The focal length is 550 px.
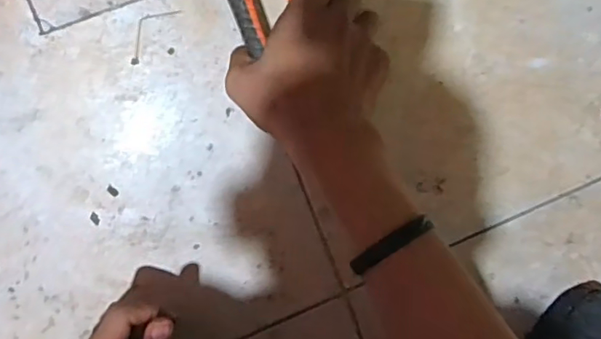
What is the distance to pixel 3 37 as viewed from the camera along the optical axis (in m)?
0.44

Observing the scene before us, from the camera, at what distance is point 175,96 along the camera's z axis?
1.547 ft

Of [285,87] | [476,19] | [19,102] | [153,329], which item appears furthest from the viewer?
[476,19]

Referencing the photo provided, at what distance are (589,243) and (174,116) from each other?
0.42 m

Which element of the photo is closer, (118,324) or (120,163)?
(118,324)

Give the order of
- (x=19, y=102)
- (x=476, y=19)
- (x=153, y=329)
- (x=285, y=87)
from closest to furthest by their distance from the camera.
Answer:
1. (x=285, y=87)
2. (x=153, y=329)
3. (x=19, y=102)
4. (x=476, y=19)

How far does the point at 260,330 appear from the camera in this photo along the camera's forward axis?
1.698 feet

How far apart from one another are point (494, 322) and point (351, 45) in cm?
19.0

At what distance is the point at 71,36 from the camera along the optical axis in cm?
44.9

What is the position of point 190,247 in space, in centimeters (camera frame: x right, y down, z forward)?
(-9.8, 6.7, 49.3)

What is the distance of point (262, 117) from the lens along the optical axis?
362 millimetres

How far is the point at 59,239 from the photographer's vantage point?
1.559 ft

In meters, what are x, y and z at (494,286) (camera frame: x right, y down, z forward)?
(0.188, 0.111, 0.543)

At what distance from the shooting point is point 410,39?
496mm

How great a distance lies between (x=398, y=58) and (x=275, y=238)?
199 millimetres

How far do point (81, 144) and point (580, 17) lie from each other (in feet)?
1.55

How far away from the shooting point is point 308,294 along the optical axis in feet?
1.70

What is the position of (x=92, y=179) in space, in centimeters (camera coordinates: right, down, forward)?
(-17.8, 0.7, 47.1)

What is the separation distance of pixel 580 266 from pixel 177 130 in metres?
0.41

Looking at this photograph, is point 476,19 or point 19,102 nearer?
point 19,102

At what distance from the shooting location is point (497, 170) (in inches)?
20.69

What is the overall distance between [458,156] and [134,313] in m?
0.31
